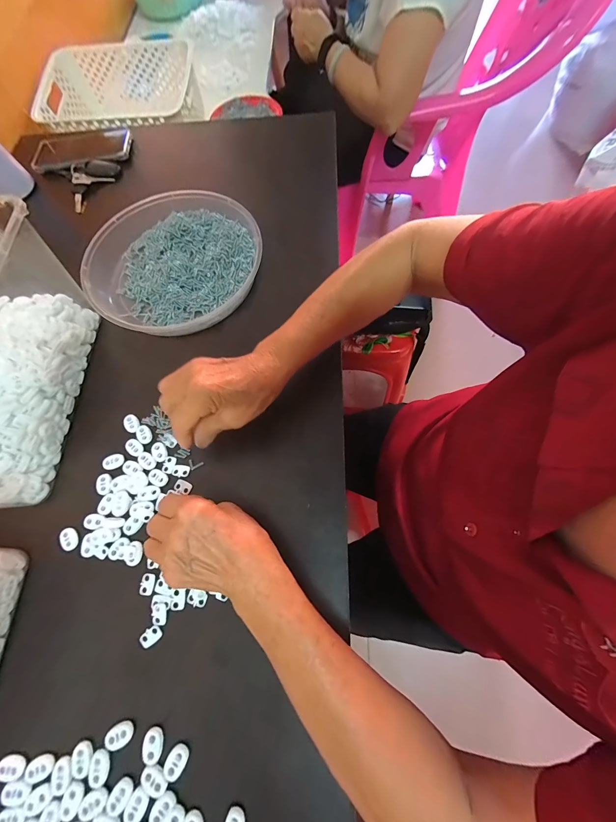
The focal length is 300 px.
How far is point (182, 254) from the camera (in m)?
0.398
